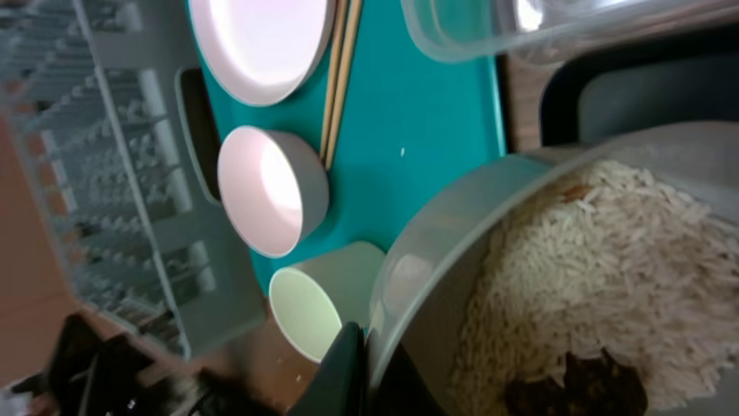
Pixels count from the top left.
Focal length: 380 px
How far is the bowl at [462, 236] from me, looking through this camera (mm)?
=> Around 74 millimeters.
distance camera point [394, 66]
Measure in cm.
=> Around 27 centimeters.
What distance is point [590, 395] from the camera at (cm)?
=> Around 13 centimeters.
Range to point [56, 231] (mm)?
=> Around 696 millimeters.
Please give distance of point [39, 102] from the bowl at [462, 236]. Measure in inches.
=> Around 34 inches.
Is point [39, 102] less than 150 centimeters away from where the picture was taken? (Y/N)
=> Y.
